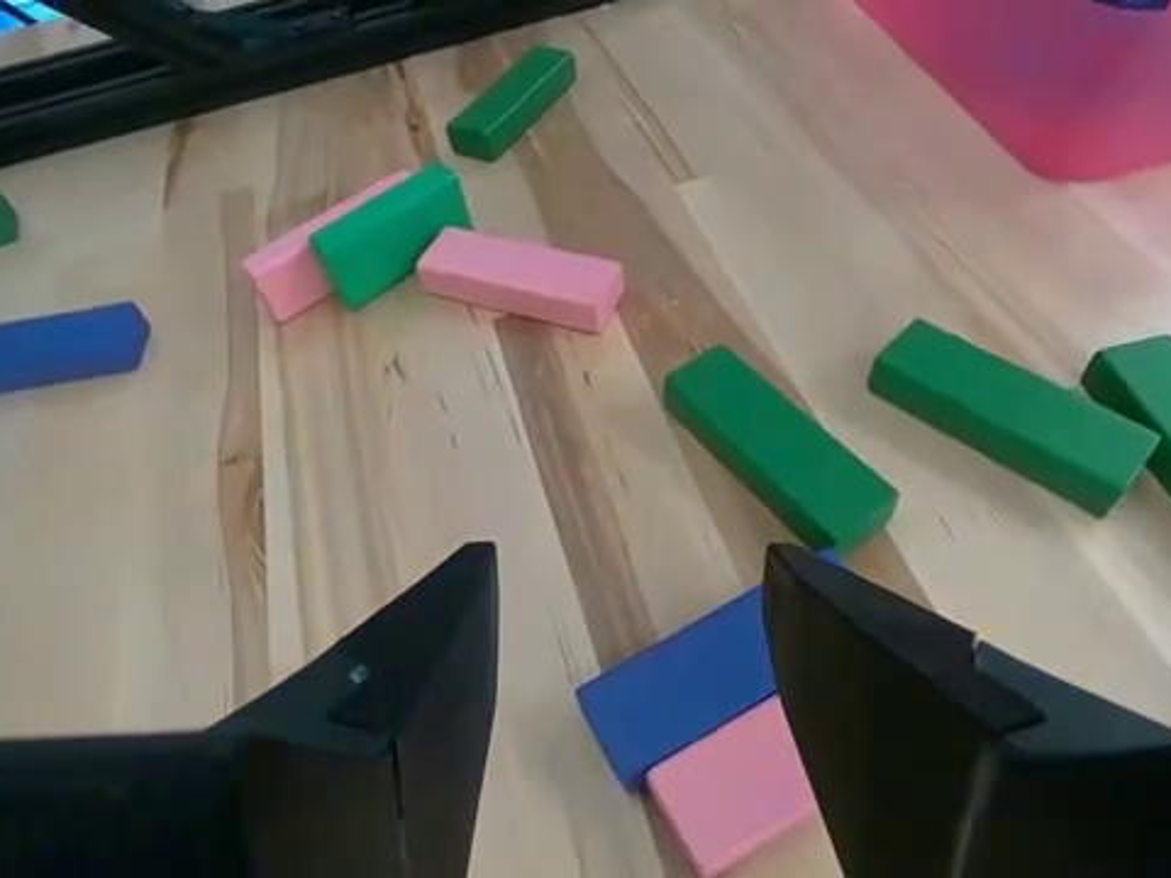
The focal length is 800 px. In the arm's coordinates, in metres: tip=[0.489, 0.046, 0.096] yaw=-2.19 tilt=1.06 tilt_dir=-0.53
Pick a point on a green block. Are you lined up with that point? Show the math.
Green block: pixel (823, 491)
Spot straight below the gripper: (686, 771)
Gap right in the image ~ 0.042 m
Gap up in the image ~ 0.072 m
Image right, in the arm's axes = (cos(yaw), sin(yaw)) = (cos(-2.19), sin(-2.19)) = (-0.580, -0.814)
Image up, in the arm's axes = (-sin(yaw), cos(yaw)) = (0.814, -0.580)
Move = gap right * image right + gap up * image up = 0.042 * (-0.580, -0.814) + 0.072 * (0.814, -0.580) = (0.034, -0.076) m
Goal = tip + move = (0.489, 0.046) + (0.034, -0.076) = (0.523, -0.030) m
Length of the move = sqrt(0.034**2 + (-0.076)**2) = 0.083 m
Lined up (within 0.02 m)? 0.083 >= 0.02, so no
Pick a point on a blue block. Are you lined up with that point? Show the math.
Blue block: pixel (76, 345)
Spot straight below the gripper: (686, 771)
Gap right in the image ~ -0.212 m
Gap up in the image ~ 0.158 m
Image right, in the arm's axes = (cos(yaw), sin(yaw)) = (cos(-2.19), sin(-2.19)) = (-0.580, -0.814)
Image up, in the arm's axes = (-sin(yaw), cos(yaw)) = (0.814, -0.580)
Move = gap right * image right + gap up * image up = -0.212 * (-0.580, -0.814) + 0.158 * (0.814, -0.580) = (0.252, 0.081) m
Goal = tip + move = (0.489, 0.046) + (0.252, 0.081) = (0.741, 0.127) m
Length of the move = sqrt(0.252**2 + 0.081**2) = 0.265 m
Lined up (within 0.02 m)? 0.265 >= 0.02, so no
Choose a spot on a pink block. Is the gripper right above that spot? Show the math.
Pink block: pixel (525, 279)
Spot straight below the gripper: (686, 771)
Gap right in the image ~ -0.043 m
Gap up in the image ~ 0.169 m
Image right, in the arm's axes = (cos(yaw), sin(yaw)) = (cos(-2.19), sin(-2.19)) = (-0.580, -0.814)
Image up, in the arm's axes = (-sin(yaw), cos(yaw)) = (0.814, -0.580)
Move = gap right * image right + gap up * image up = -0.043 * (-0.580, -0.814) + 0.169 * (0.814, -0.580) = (0.163, -0.063) m
Goal = tip + move = (0.489, 0.046) + (0.163, -0.063) = (0.652, -0.017) m
Length of the move = sqrt(0.163**2 + (-0.063)**2) = 0.175 m
Lined up (within 0.02 m)? 0.175 >= 0.02, so no
